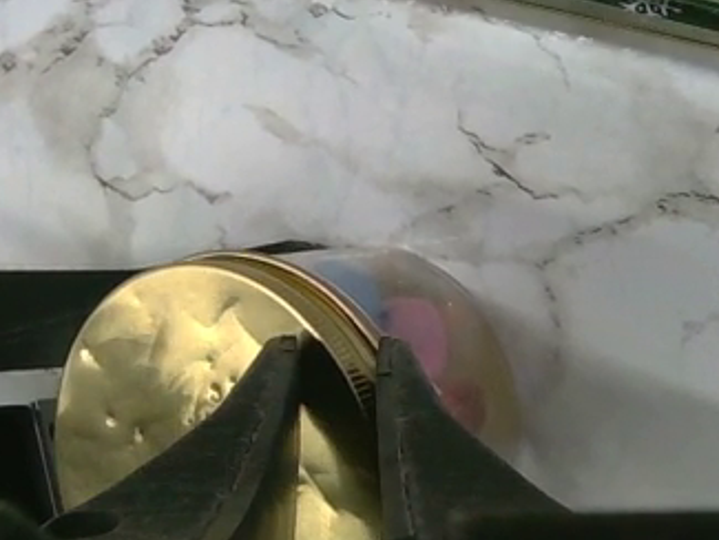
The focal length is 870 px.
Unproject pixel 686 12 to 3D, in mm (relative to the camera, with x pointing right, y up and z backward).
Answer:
(50, 39, -129)

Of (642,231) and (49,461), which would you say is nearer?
(642,231)

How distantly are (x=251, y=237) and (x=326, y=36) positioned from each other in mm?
58

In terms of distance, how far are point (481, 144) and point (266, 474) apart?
12.6cm

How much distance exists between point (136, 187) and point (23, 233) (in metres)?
0.056

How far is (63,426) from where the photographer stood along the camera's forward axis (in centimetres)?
18.2

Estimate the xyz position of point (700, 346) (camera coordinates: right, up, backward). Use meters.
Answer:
(0.070, -0.016, -0.177)

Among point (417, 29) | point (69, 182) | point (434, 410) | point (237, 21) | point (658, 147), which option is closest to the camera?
point (434, 410)

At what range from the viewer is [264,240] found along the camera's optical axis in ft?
0.773

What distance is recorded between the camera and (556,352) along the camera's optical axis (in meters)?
0.193

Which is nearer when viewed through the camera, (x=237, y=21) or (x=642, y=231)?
(x=642, y=231)

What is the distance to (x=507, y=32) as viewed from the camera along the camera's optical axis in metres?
0.193

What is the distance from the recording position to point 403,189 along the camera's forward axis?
21.1 centimetres

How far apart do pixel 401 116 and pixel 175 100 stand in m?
0.075

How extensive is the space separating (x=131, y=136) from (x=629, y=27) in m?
0.149

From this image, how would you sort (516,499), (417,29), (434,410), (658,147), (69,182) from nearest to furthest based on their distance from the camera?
1. (516,499)
2. (434,410)
3. (658,147)
4. (417,29)
5. (69,182)

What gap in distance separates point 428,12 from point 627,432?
0.106m

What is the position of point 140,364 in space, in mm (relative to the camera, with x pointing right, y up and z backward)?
(-43, -18, -171)

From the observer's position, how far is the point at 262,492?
86 mm

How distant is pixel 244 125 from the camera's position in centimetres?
23.6

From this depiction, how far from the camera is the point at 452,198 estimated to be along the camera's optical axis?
0.204 metres

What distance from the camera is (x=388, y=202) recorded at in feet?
0.700
